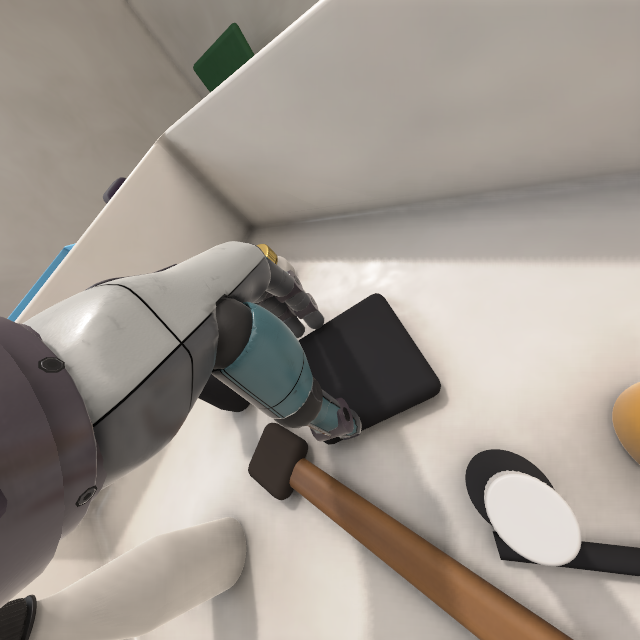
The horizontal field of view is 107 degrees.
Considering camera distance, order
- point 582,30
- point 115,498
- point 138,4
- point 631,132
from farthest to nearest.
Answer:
point 138,4 → point 115,498 → point 631,132 → point 582,30

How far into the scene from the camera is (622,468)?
12.6 cm

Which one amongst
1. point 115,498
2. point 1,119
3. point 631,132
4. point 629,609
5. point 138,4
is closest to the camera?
point 629,609

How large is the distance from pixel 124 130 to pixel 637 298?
126.81 inches

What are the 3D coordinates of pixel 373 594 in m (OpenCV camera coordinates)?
(0.035, 0.179, 0.154)

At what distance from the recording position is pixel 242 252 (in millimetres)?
126

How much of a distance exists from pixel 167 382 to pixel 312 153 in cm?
28.8

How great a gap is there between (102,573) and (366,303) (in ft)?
0.850

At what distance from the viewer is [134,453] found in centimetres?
6.2

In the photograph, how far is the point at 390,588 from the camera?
151 millimetres

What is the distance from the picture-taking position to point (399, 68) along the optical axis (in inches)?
6.88

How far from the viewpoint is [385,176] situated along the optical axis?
25.8cm

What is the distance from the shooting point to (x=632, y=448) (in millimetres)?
120

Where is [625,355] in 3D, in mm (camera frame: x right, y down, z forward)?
(185, 22, 143)

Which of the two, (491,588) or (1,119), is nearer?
(491,588)

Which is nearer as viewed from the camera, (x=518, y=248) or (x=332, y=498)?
(x=332, y=498)

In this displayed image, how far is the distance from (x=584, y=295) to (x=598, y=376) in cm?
5.7

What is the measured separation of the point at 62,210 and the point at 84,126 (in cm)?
70.8

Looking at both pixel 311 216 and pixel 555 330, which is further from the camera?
pixel 311 216

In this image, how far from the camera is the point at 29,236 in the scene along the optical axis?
178.1 cm

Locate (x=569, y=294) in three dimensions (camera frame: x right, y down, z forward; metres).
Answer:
(0.179, -0.018, 0.170)

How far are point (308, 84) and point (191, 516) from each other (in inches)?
17.12

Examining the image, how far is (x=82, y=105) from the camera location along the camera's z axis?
6.196 ft
